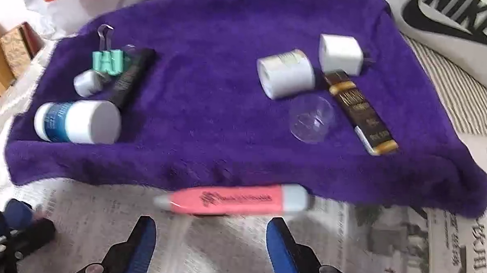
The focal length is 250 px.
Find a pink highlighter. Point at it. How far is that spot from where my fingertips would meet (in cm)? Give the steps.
Where the fingertips would meet: pixel (213, 227), depth ≈ 12.9 cm
Pink highlighter: pixel (282, 198), depth ≈ 13.0 cm
Ahead = object depth - fingertip depth = 13.0 - 12.9 = 0.1 cm
Right of the fingertips ≈ 3.7 cm
Down from the fingertips ≈ -1.5 cm
Total distance = √(ahead² + right² + down²) = √(0.1² + 3.7² + (-1.5)²) = 4.0 cm
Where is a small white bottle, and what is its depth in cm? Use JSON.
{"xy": [85, 121], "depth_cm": 15.8}
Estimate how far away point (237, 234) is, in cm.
13.8
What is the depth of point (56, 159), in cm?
16.0
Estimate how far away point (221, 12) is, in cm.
23.8
